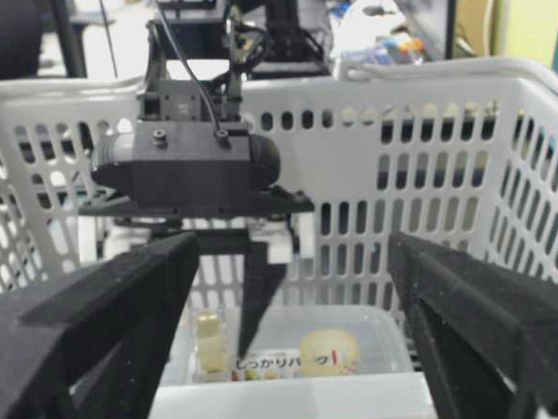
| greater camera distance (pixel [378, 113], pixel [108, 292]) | Pixel [378, 113]. |
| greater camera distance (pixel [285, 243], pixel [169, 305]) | Pixel [285, 243]. |
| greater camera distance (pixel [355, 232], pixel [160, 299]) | Pixel [355, 232]. |
